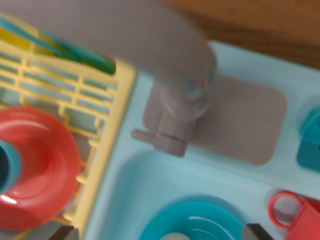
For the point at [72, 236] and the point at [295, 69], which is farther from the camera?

the point at [295, 69]

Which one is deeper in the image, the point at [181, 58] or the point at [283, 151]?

the point at [283, 151]

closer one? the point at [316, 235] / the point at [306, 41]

the point at [316, 235]

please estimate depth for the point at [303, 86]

about 8.5 in

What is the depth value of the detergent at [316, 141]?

about 8.8 in

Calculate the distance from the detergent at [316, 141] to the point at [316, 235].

about 2.6 in

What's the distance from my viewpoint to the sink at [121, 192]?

about 9.7 in

